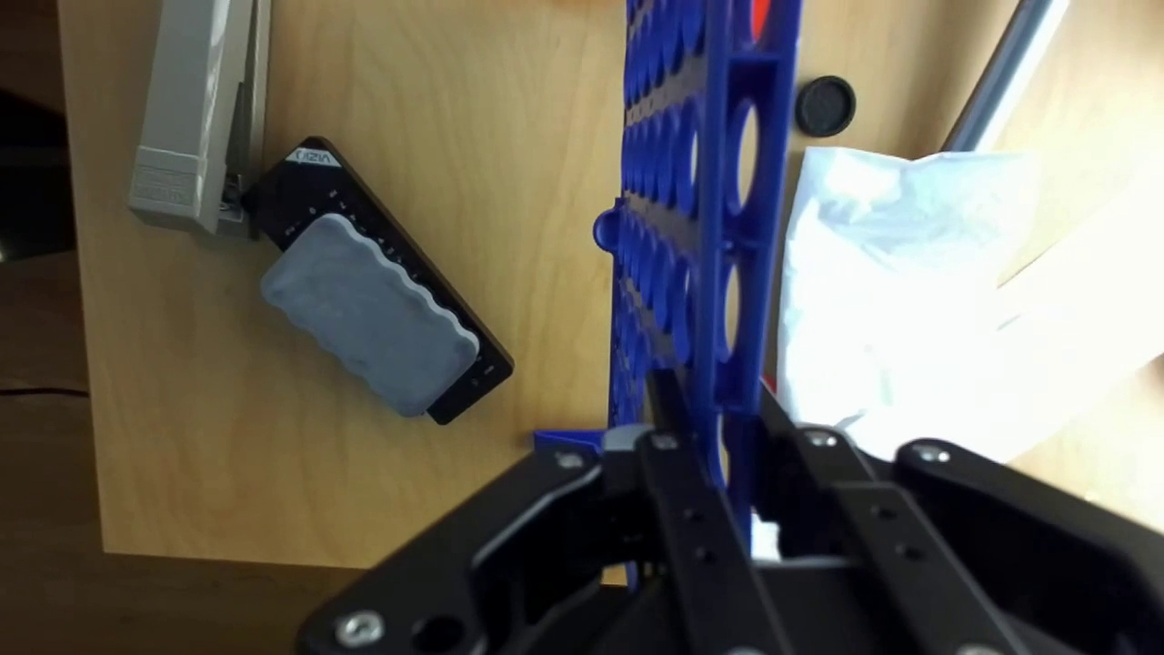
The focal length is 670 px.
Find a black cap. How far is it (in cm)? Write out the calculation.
Location: (827, 106)
Opposite edges: (825, 75), (825, 137)
Size in the image = 137 − 75 = 62 px
Real size ≈ 3.1 cm
Depth = focal length × real size ÷ size in the image = 670 × 3.1 ÷ 62 = 33.5 cm
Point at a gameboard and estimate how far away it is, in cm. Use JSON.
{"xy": [750, 218], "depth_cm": 12.7}
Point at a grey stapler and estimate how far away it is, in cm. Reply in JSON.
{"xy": [186, 115], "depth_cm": 30.1}
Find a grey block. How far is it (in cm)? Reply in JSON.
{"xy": [373, 313], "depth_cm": 33.5}
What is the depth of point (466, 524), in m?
0.10
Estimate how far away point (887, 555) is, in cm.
8.8
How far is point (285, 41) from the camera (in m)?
0.34
